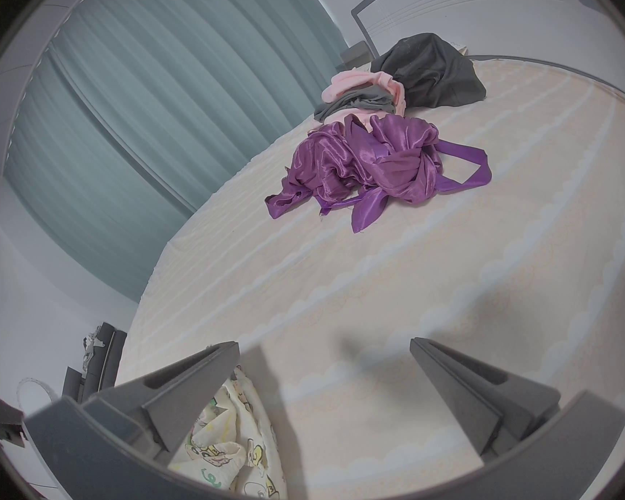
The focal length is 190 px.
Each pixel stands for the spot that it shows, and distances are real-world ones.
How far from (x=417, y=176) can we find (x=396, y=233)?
6.0 centimetres

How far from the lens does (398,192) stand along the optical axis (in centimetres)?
17.0

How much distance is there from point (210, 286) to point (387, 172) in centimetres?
36.3

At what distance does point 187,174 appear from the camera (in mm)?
1217

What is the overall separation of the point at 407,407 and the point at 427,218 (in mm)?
163

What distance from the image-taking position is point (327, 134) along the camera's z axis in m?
0.230

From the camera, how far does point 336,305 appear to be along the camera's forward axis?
0.562 ft

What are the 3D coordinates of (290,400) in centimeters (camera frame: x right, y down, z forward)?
(-2.0, 13.2, 13.8)

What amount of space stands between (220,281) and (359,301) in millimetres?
275

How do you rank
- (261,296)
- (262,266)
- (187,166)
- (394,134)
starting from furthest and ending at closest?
(187,166) → (262,266) → (261,296) → (394,134)

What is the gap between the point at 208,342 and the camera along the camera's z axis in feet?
0.810

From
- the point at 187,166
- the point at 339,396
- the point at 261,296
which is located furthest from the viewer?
the point at 187,166

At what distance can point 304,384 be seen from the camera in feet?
0.462

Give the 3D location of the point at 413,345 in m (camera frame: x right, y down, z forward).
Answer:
(0.051, 0.048, 0.080)

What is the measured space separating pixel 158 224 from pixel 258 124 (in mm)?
1171

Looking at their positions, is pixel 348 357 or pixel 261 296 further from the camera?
pixel 261 296

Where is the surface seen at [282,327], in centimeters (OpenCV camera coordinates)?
(-3.3, 8.2, 19.0)

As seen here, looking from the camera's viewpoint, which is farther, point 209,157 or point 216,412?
point 209,157

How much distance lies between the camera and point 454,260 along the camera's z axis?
129mm

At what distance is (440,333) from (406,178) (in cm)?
14.0

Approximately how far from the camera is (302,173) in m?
0.281

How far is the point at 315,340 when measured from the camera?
162 millimetres

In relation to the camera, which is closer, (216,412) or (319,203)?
(216,412)
